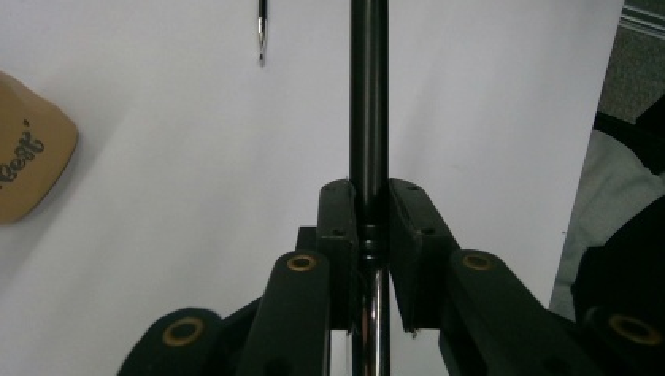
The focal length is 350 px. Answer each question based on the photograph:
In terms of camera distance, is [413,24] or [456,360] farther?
[413,24]

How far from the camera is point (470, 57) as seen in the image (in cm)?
23.4

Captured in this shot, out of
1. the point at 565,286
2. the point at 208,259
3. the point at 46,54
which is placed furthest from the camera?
the point at 565,286

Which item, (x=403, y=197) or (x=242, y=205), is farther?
(x=242, y=205)

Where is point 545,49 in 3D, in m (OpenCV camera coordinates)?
(0.147, -0.095, 0.235)

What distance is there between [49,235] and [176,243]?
0.077m

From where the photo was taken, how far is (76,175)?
0.215 m

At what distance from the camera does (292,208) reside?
20.6 cm

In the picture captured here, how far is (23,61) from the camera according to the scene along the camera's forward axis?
24.0 centimetres

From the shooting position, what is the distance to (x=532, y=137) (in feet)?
0.711

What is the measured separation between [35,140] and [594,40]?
1.166 feet

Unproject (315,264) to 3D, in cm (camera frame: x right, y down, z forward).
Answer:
(-0.3, 1.5, 6.7)

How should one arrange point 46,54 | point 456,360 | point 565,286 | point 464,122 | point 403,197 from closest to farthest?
point 456,360 → point 403,197 → point 464,122 → point 46,54 → point 565,286

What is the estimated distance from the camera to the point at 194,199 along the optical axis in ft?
0.685

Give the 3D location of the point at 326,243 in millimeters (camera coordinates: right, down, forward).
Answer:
(-1, 11, 70)

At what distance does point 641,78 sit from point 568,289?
111.5 cm

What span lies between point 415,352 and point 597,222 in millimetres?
267

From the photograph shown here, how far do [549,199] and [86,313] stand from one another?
0.275 metres

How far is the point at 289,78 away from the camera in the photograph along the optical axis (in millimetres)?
232

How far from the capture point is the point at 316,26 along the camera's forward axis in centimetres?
24.5

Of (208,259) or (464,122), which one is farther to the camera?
(464,122)

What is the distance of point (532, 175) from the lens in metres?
0.210

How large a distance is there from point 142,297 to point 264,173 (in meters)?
0.098
